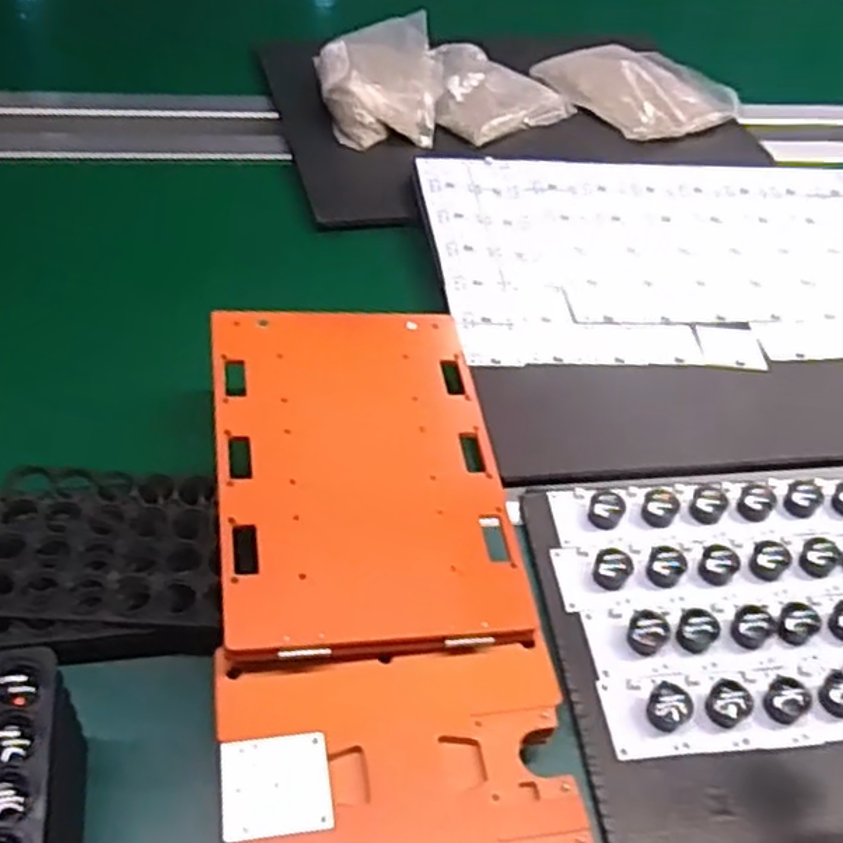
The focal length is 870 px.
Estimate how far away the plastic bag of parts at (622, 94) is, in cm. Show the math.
Opposite edges: (530, 68), (739, 111)
Real size ≈ 23.2 cm
Apparent size = √((739 - 530)² + (111 - 68)²) = 213 px
Depth = focal length × real size / apparent size = 870 × 23.2 / 213 = 94.8 cm
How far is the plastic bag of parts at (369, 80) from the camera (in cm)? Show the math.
Opposite edges: (422, 10), (422, 149)
Real size ≈ 14.0 cm
Apparent size = 149 - 10 = 139 px
Depth = focal length × real size / apparent size = 870 × 14.0 / 139 = 87.6 cm
